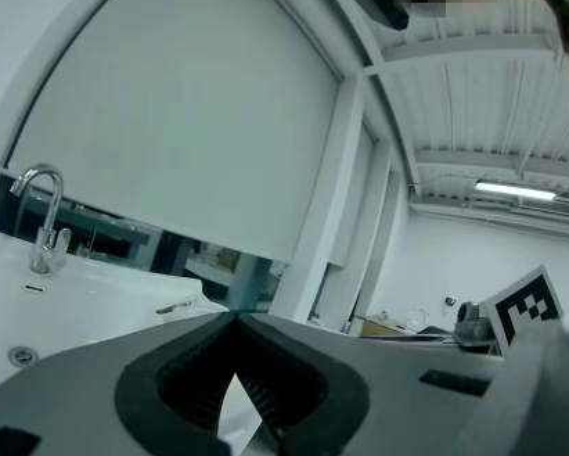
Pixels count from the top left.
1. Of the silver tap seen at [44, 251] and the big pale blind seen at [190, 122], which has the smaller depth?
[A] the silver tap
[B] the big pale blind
A
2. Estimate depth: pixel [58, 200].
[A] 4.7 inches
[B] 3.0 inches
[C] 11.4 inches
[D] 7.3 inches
C
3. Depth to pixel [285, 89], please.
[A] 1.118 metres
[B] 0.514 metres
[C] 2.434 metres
A
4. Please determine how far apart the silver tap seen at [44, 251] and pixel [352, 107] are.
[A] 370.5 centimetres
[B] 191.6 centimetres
B
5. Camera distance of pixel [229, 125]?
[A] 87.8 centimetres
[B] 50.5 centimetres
A
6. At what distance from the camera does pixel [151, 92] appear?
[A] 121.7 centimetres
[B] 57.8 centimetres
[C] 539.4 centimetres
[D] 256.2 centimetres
B
